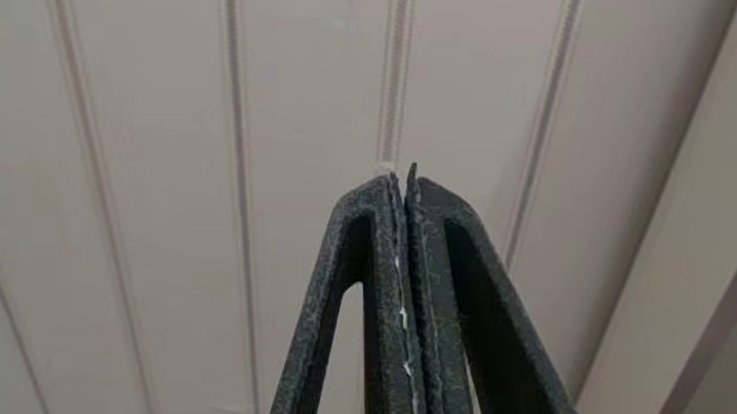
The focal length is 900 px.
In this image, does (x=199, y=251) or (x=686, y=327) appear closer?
(x=686, y=327)

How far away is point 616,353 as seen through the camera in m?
0.875

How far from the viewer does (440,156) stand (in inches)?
29.57

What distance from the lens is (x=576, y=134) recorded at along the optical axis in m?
0.736

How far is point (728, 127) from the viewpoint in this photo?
2.033 ft

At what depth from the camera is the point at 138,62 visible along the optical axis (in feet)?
2.200

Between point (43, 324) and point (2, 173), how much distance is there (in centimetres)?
20.7

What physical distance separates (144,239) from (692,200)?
45.8 cm

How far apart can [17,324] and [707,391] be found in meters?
0.690

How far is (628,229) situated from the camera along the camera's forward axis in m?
0.813

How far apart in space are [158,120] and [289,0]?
15.1 centimetres

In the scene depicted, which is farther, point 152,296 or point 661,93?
point 152,296

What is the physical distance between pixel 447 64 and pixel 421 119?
0.055 metres

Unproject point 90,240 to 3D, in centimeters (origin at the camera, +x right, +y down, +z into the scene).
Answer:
(-25.0, 3.1, 80.5)

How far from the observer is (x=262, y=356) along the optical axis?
0.942 metres

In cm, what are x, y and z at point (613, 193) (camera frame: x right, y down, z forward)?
(20.8, -1.0, 78.3)

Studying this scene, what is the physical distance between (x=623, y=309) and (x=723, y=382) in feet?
0.455

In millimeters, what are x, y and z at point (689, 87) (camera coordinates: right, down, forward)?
(244, -90, 704)

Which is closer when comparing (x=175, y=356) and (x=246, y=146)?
(x=246, y=146)

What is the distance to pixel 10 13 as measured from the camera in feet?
2.088

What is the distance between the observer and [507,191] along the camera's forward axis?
2.550 feet
